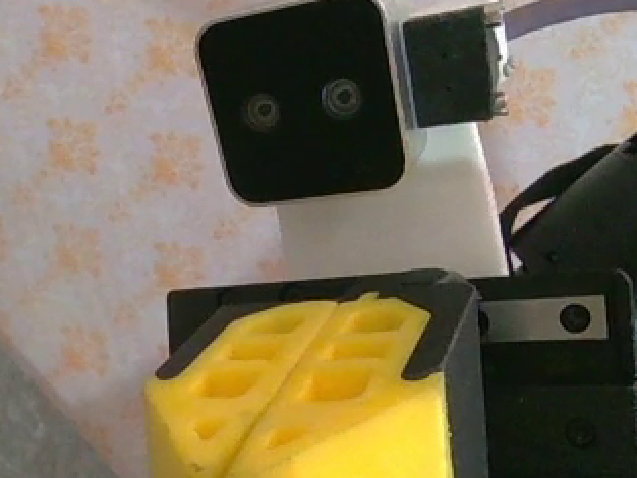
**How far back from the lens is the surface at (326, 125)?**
17.3 cm

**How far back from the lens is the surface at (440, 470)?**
11.1 cm

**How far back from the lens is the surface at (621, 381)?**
16.6 cm

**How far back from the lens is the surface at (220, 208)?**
68.3 cm

